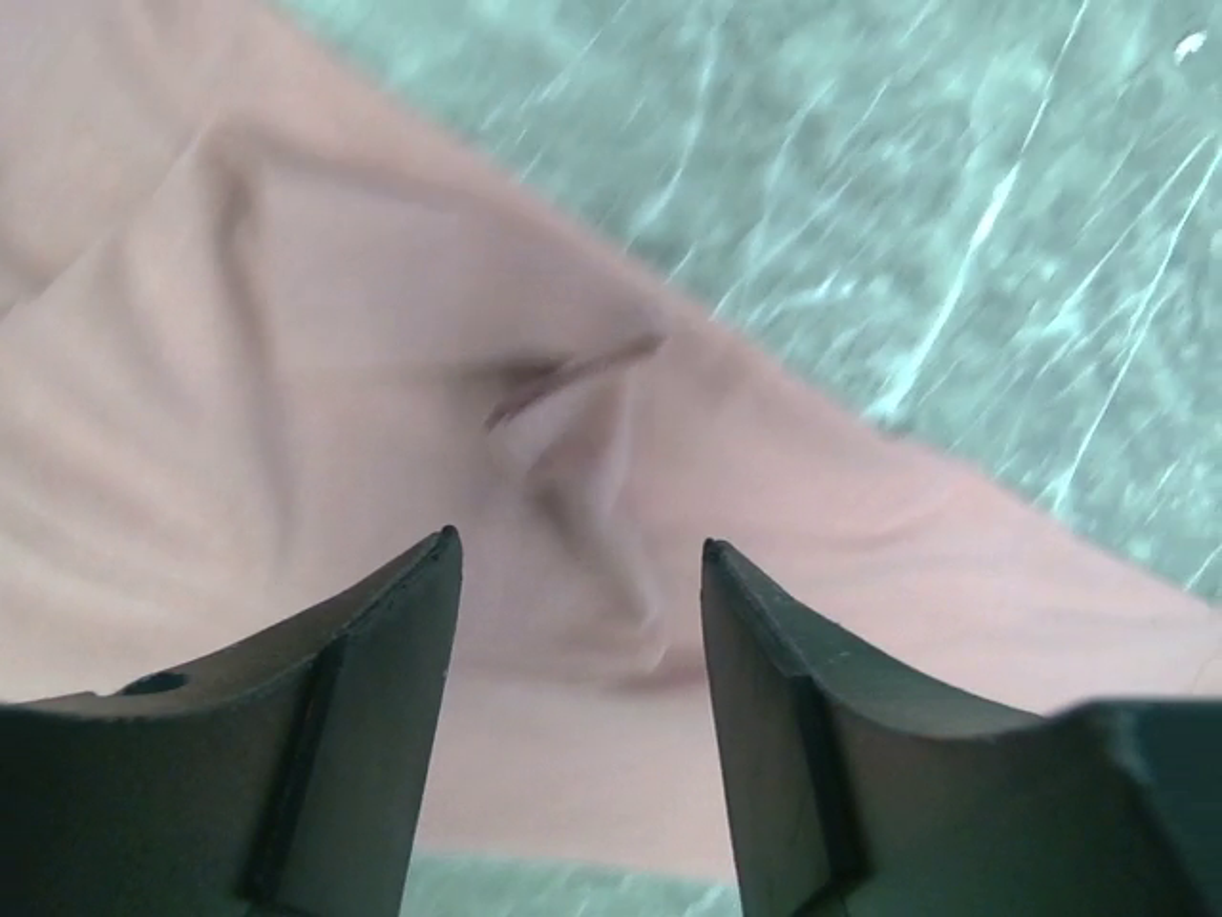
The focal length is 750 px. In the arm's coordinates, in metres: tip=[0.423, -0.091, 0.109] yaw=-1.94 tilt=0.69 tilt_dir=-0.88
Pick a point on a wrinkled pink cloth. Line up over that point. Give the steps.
Wrinkled pink cloth: at (302, 342)
Where the gripper would land: (482, 441)
Error right in the picture: about -0.049 m
Error up in the picture: about 0.032 m
Picture right, in the arm's axes = (cos(yaw), sin(yaw)) = (cos(-1.94), sin(-1.94)) = (-0.361, -0.933)
Picture up, in the arm's axes = (-sin(yaw), cos(yaw)) = (0.933, -0.361)
Move = error right * picture right + error up * picture up = -0.049 * (-0.361, -0.933) + 0.032 * (0.933, -0.361) = (0.048, 0.034) m
Goal = tip + move = (0.423, -0.091) + (0.048, 0.034) = (0.471, -0.057) m
Distance to move = sqrt(0.048^2 + 0.034^2) = 0.059 m
Lined up to begin with (within 0.02 m)? 0.059 >= 0.02, so no
